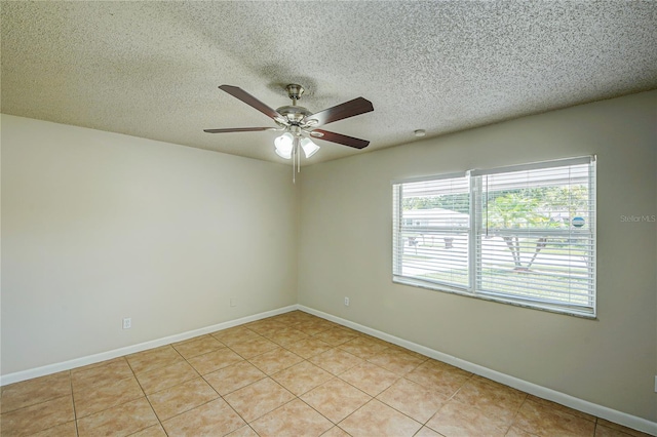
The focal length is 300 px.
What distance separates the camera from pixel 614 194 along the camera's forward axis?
2301 millimetres

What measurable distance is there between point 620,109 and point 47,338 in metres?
5.48

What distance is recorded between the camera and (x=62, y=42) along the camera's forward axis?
5.47 ft

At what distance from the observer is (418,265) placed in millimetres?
3592

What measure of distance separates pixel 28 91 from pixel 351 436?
3563mm

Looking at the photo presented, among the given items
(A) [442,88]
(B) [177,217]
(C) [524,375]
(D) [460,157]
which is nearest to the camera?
(A) [442,88]

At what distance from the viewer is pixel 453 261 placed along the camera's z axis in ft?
10.8

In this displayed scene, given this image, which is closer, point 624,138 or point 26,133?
point 624,138

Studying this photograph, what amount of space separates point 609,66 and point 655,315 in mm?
1784

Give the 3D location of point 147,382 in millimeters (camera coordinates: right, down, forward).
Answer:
(-1721, 1555, 2809)

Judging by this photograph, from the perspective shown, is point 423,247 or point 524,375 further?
point 423,247

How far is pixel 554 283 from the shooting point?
258cm

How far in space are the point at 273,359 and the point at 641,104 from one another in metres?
3.96

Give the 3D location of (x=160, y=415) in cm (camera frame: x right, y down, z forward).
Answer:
(-132, 155, 232)

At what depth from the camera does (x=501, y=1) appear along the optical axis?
52.3 inches

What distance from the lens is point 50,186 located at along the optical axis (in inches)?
117

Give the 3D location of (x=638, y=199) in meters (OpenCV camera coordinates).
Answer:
(2.31, -0.14, 2.21)

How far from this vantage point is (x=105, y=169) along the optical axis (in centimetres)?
328

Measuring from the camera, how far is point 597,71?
6.26 ft

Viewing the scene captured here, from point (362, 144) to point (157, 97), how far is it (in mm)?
1705

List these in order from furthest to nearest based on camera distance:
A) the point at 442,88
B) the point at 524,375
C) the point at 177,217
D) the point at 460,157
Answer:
the point at 177,217
the point at 460,157
the point at 524,375
the point at 442,88

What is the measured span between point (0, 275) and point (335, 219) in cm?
366

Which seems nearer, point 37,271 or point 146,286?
point 37,271
